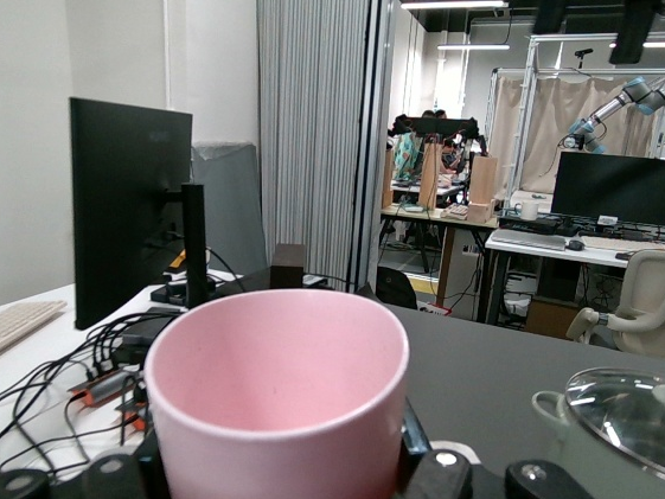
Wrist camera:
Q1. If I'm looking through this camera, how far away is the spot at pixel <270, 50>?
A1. 240 cm

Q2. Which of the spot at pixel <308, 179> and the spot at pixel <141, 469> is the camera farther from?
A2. The spot at pixel <308, 179>

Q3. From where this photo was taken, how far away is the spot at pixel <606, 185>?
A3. 234 cm

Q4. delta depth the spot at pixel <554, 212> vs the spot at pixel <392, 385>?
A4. 230 cm

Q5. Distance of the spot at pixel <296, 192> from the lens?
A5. 250 cm

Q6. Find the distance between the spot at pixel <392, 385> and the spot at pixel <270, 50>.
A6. 255 cm

